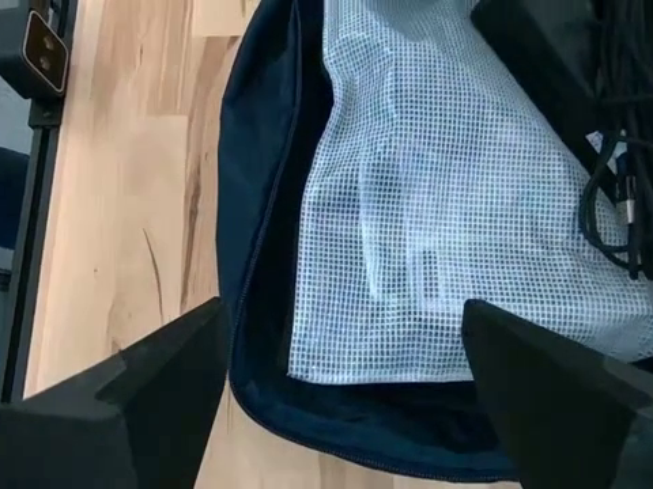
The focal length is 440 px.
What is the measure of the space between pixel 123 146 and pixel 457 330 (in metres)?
0.27

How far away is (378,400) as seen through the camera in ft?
0.76

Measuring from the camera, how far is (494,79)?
264mm

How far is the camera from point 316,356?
21.1cm

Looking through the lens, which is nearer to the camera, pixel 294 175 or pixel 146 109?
pixel 294 175

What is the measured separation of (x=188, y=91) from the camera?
0.34 meters

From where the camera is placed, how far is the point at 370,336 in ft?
0.71

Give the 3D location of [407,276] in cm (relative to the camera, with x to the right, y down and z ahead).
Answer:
(4.1, 1.6, 22.8)

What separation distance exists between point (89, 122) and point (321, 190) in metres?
0.21

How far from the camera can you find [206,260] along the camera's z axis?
30.0cm

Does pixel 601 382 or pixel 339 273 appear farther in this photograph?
pixel 339 273

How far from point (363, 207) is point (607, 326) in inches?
5.22

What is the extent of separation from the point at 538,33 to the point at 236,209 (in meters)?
0.20

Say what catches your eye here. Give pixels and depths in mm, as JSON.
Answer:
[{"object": "pouch", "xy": [448, 204], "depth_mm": 242}]

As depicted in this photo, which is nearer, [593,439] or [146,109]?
[593,439]

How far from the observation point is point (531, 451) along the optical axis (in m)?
0.08

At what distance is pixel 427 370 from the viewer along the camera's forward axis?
0.22 meters

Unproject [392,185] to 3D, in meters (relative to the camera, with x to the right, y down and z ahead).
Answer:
(0.035, -0.032, 0.239)
